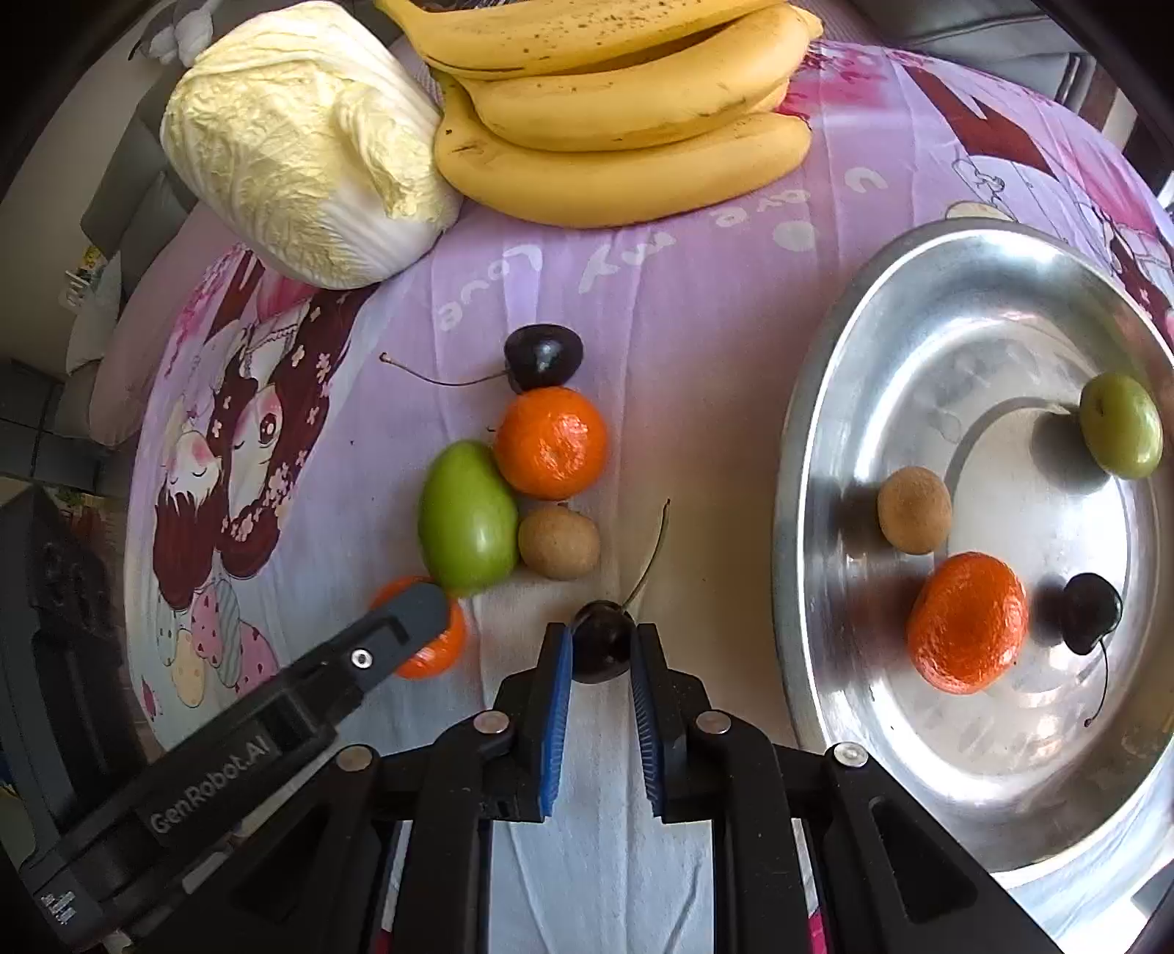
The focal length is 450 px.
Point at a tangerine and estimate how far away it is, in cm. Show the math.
Location: (552, 435)
Edges: (494, 443), (607, 443)
Apparent size = 607 - 494 = 113 px
True size ≈ 3.6 cm
Distance from the camera = focal length · true size / apparent size = 450 · 3.6 / 113 = 14.3 cm
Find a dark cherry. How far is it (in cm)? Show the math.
Location: (544, 356)
Edges: (506, 362), (583, 347)
Apparent size = √((583 - 506)² + (362 - 347)²) = 78 px
True size ≈ 2.7 cm
Distance from the camera = focal length · true size / apparent size = 450 · 2.7 / 78 = 15.6 cm
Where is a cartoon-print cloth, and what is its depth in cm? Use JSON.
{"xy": [287, 452], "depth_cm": 21.5}
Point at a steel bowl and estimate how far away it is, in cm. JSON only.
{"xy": [955, 356], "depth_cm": 11.7}
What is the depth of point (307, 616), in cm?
19.4
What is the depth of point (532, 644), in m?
0.156
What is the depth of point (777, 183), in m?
0.149
